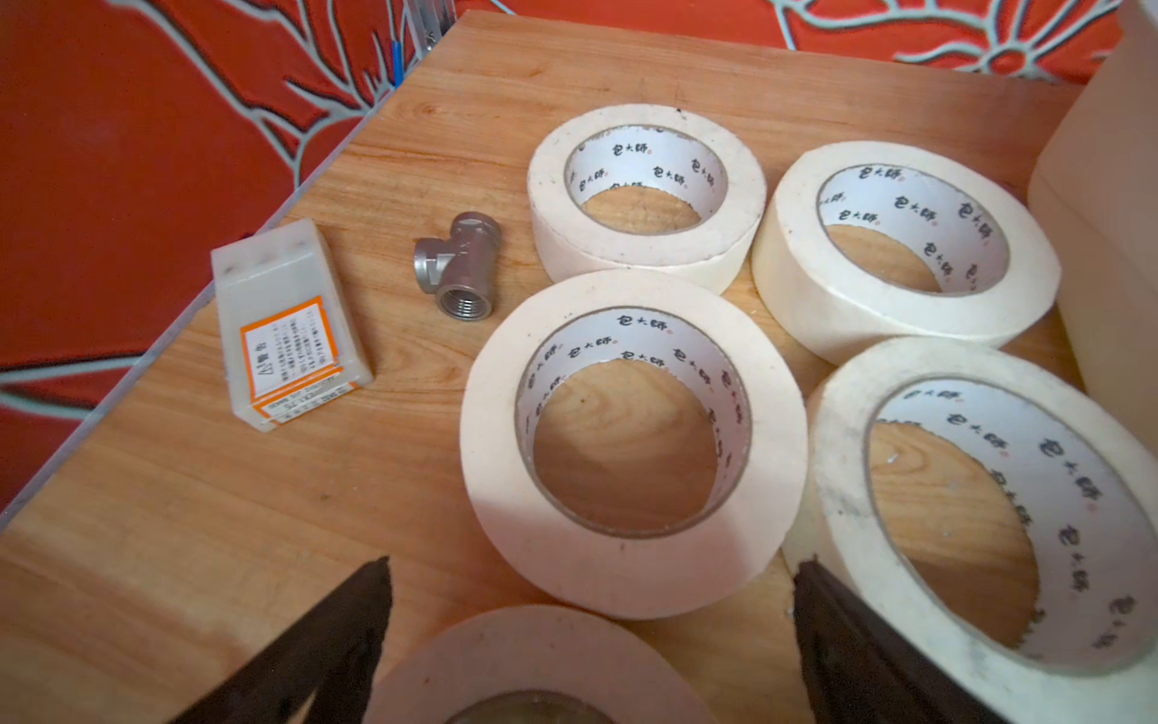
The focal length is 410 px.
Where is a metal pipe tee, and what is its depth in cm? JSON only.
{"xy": [458, 262], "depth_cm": 19.0}
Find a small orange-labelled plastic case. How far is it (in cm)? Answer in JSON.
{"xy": [289, 327], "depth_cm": 17.8}
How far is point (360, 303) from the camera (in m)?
0.207
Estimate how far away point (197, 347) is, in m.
0.194
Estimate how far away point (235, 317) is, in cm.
18.1
